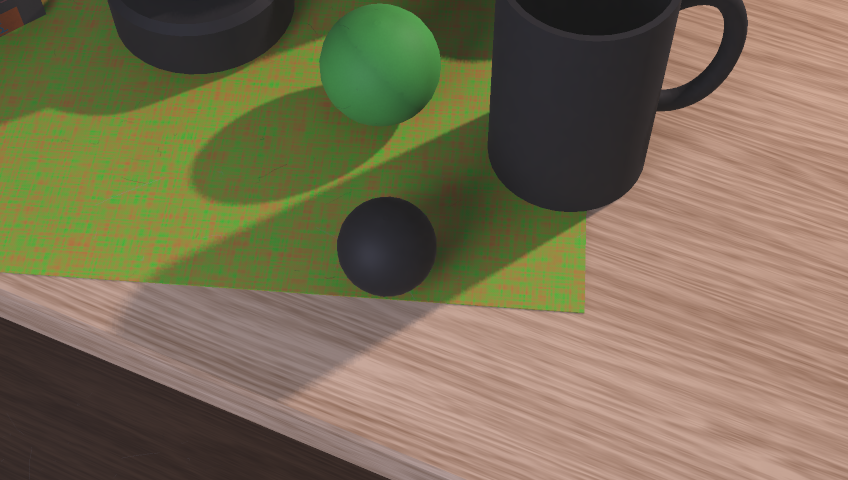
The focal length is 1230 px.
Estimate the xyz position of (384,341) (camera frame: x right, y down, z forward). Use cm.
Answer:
(-1.7, 4.3, 52.8)

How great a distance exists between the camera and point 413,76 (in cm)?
55.4

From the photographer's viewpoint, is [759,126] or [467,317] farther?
[759,126]

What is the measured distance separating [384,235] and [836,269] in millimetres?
203

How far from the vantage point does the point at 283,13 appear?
613 mm

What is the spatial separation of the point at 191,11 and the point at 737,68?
26.9 centimetres

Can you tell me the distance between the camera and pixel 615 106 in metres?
0.504

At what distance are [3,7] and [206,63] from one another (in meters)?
0.109

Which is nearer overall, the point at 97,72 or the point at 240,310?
the point at 240,310

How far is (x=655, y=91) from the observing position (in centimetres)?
51.8

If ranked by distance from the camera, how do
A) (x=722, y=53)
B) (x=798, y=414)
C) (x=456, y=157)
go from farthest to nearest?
(x=456, y=157) → (x=722, y=53) → (x=798, y=414)

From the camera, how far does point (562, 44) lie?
475 mm

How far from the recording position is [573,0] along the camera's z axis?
552mm

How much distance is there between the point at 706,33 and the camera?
0.625 m

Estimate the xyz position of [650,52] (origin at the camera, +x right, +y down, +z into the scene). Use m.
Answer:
(0.089, -0.074, 0.486)

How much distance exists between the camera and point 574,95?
0.497 m

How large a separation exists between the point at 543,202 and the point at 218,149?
0.156 metres
